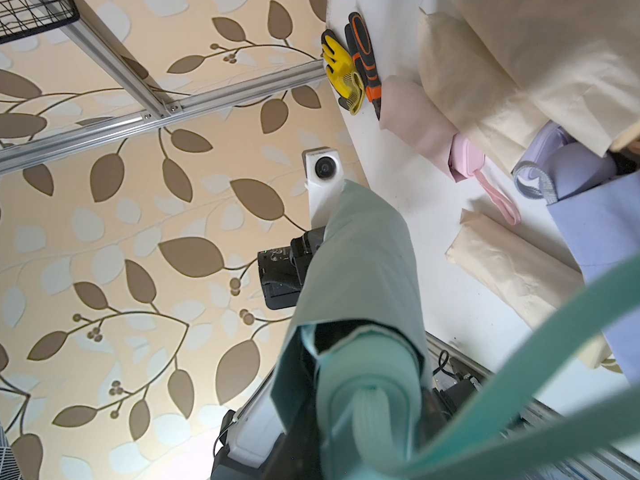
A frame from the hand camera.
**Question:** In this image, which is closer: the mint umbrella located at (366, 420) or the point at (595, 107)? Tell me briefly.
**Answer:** the mint umbrella located at (366, 420)

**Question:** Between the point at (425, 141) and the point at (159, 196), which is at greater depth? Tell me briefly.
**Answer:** The point at (159, 196), it's more distant.

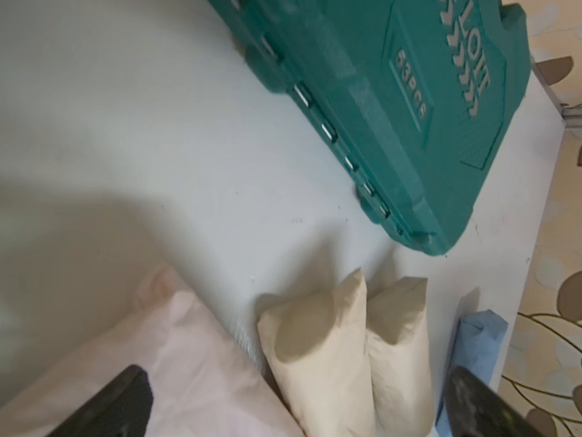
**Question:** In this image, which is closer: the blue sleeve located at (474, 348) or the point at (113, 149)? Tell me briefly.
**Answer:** the point at (113, 149)

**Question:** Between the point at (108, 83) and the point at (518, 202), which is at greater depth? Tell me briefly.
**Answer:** The point at (518, 202), it's more distant.

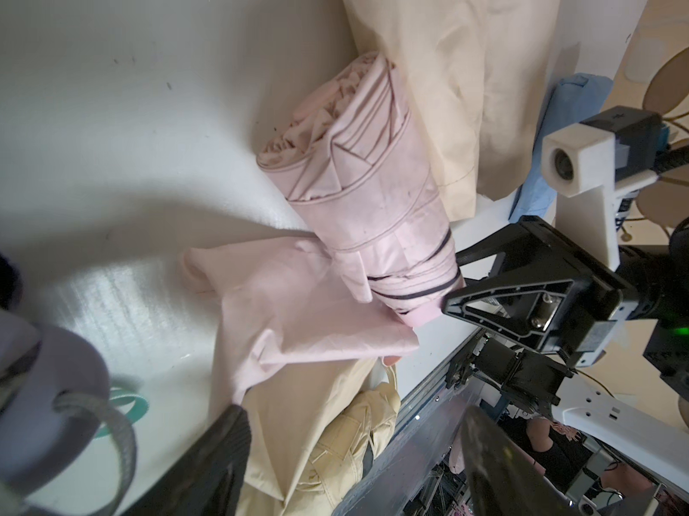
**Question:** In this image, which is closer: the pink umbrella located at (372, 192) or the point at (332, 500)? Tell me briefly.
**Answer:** the pink umbrella located at (372, 192)

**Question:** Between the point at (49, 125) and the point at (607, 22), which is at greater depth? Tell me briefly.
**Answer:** The point at (607, 22), it's more distant.

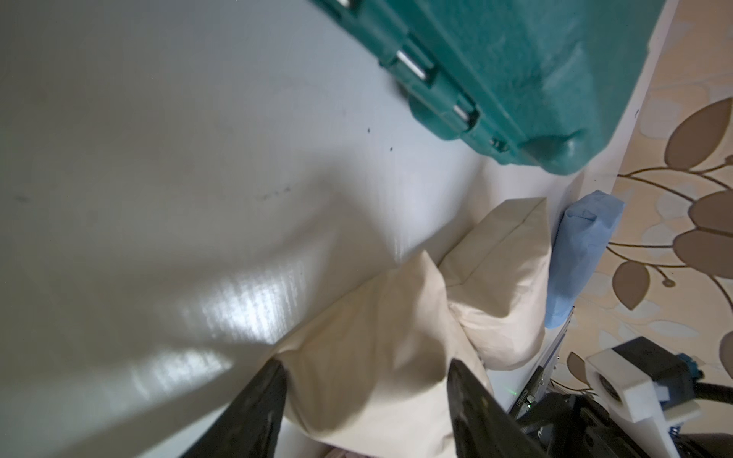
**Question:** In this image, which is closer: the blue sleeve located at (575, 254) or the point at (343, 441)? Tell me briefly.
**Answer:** the point at (343, 441)

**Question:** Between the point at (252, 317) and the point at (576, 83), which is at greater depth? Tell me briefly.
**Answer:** The point at (252, 317), it's more distant.

